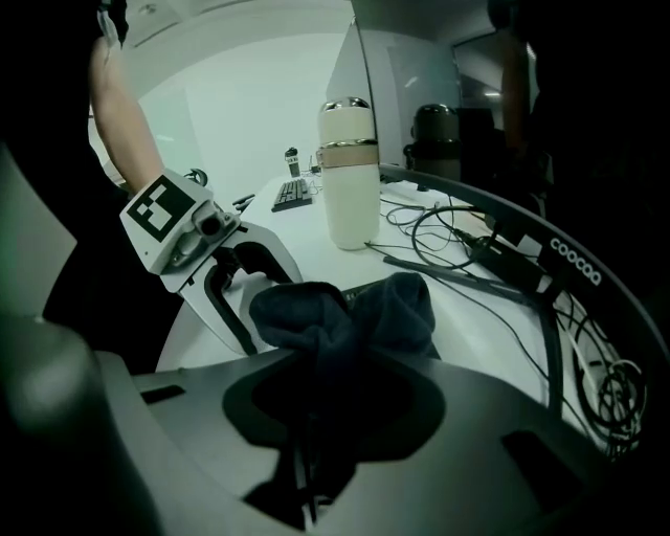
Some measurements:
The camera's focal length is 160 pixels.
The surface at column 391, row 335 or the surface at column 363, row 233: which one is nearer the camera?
the surface at column 391, row 335
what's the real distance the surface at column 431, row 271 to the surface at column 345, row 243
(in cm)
13.2cm
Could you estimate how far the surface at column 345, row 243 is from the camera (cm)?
24.8cm
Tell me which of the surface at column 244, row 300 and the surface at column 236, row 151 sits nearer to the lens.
the surface at column 244, row 300
